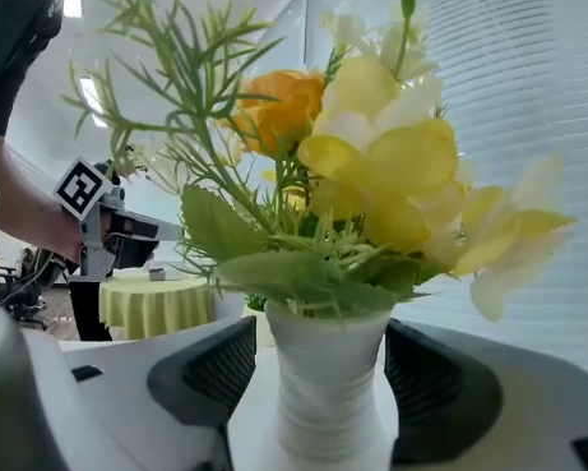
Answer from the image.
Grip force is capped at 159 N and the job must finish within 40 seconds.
Query: Give me the direct distance from the ribbed white vase @ column 325, row 400 to the point at column 440, row 294. Roughly is fine. Don't use digits.
Result: two hundred sixty-four millimetres
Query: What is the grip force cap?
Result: 159 N
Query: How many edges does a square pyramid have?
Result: Eight edges
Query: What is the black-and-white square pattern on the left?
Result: It is a printed marker tag of the kind used for visual tracking.
Query: What's the distance to the point at column 475, row 84 from the camera position? Roughly is fine. Don't use digits.
Result: one hundred sixty-eight millimetres
Query: Is the camera closer to the ribbed white vase @ column 325, row 400 than to the point at column 175, row 313? True or false?
Result: true
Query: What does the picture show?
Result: A white vase of yellow and orange flowers sits between the dark jaws of a gripper in a bright room.
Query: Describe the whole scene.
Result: A gripper's dark jaws are on either side of a ribbed white vase holding yellow, white and orange flowers with green leaves. Behind it, a person's arm is next to a device carrying a square marker, and a round table with a yellow-green cloth stands further back. White blinds cover the right side of the bright room.
